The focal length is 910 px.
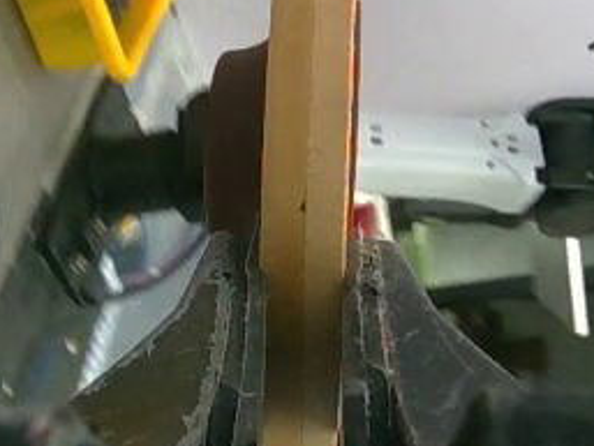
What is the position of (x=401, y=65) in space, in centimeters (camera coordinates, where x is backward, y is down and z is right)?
(-96.9, -17.1, 11.2)

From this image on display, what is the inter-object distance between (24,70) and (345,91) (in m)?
0.523

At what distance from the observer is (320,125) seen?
0.121m

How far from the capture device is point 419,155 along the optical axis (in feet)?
2.078

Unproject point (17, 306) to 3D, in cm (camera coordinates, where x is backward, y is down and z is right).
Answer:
(-55.7, 4.9, -16.8)

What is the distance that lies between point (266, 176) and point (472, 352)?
0.041 m

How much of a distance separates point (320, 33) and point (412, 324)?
0.044m

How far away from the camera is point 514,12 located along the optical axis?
91.3cm

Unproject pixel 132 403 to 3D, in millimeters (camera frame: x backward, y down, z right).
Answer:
(-79, 15, -14)

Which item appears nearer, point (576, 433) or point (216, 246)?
point (576, 433)

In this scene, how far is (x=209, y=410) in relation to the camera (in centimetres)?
7.6

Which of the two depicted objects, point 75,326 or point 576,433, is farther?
point 75,326

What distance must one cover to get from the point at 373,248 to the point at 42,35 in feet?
1.735

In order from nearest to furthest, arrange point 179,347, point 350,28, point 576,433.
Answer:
1. point 576,433
2. point 179,347
3. point 350,28

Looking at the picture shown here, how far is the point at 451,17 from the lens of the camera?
92.2cm

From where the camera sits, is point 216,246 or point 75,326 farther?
point 75,326

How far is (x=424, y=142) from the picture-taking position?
63.9 centimetres

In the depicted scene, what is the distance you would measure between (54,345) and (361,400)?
0.536 metres

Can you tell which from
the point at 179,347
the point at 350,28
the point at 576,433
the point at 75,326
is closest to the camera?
the point at 576,433

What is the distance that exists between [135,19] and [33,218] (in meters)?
0.175

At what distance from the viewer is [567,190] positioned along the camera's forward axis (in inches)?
25.70

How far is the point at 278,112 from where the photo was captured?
12.1 centimetres

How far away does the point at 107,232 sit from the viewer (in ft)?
2.220
